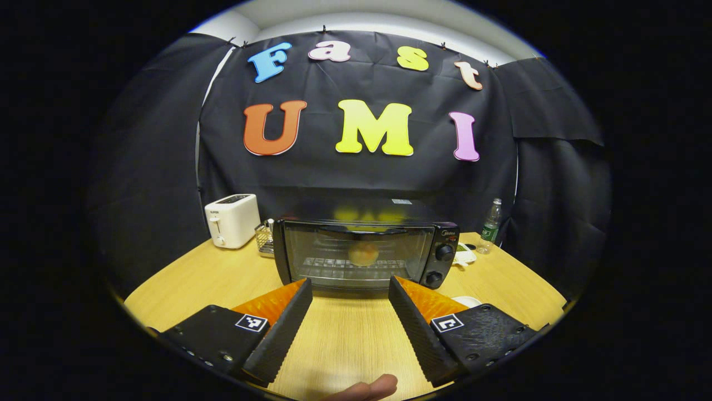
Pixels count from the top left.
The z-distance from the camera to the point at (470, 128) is 24.8 inches.
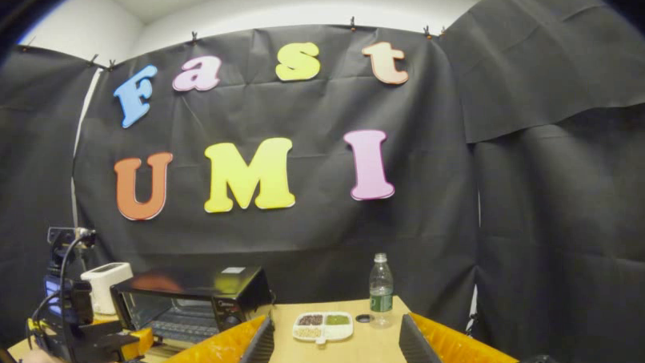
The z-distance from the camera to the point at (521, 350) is 18.6 inches.
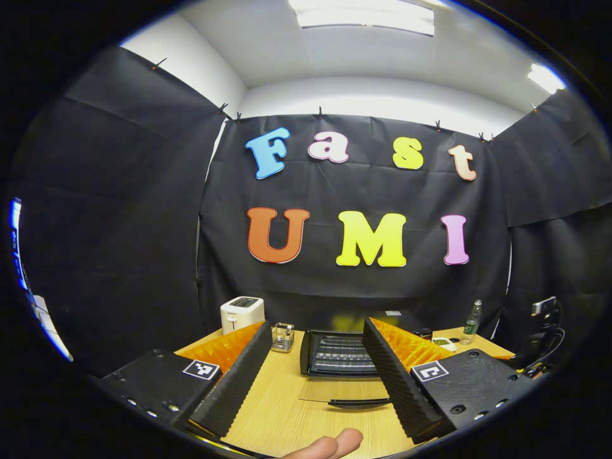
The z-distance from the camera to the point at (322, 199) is 35.1 inches.
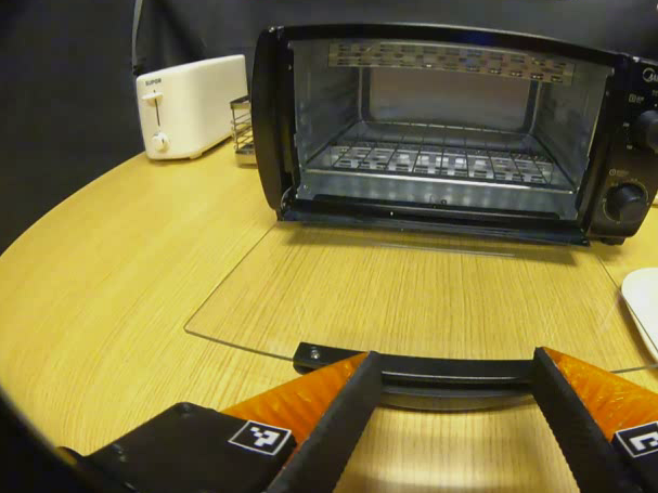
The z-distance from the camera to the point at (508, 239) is 9.2 inches.
